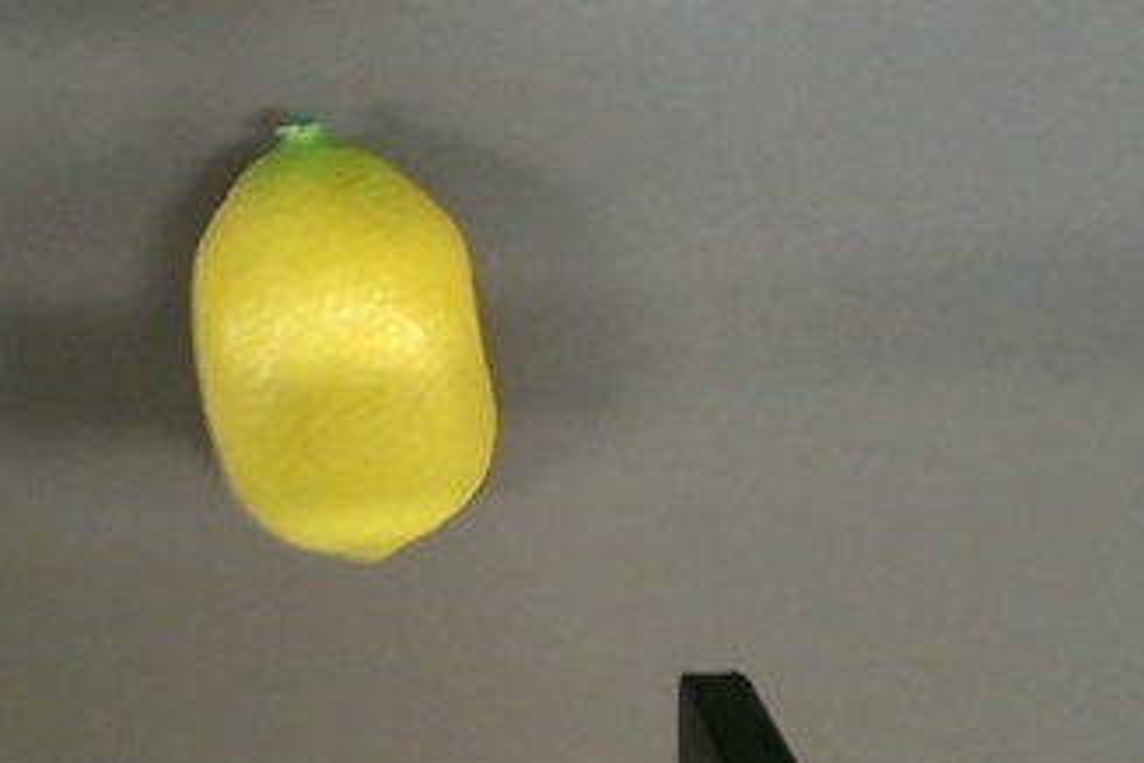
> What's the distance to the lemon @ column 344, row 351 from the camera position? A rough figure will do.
10 inches
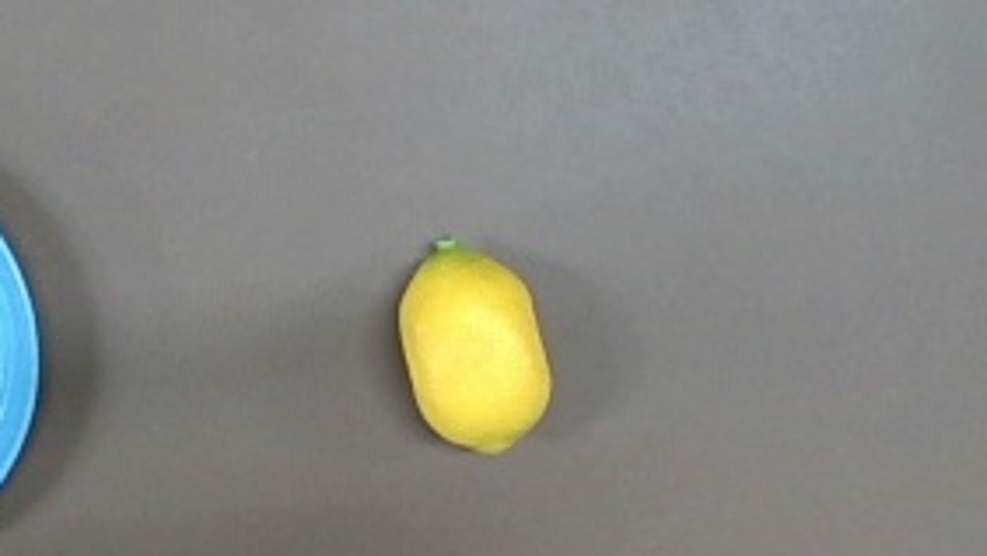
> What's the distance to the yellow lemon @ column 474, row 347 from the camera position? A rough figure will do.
22 inches
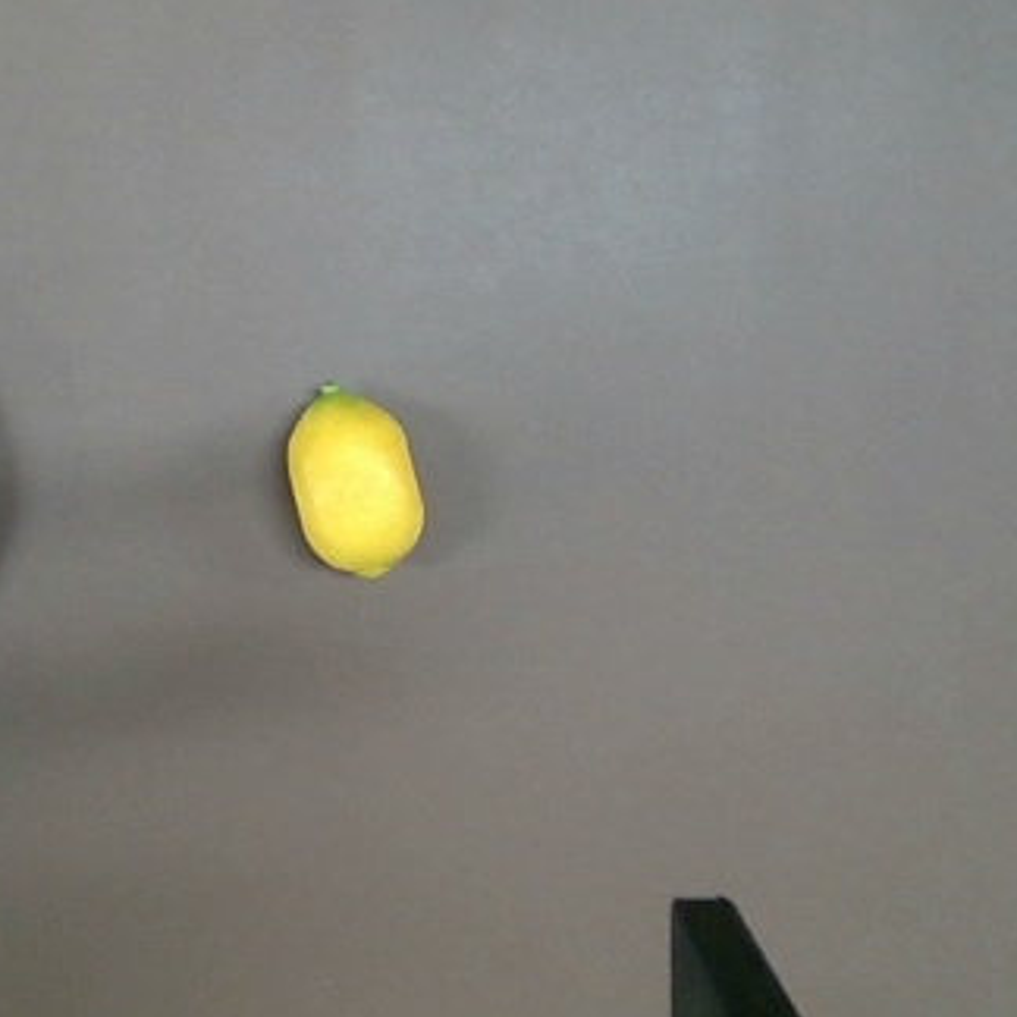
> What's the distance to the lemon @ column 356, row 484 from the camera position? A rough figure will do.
22 inches
